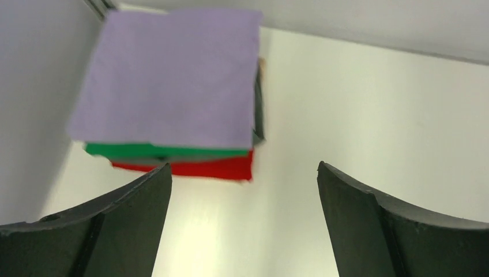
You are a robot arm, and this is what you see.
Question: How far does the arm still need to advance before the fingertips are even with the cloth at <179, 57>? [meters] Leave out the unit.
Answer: 0.242

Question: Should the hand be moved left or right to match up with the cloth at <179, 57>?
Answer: left

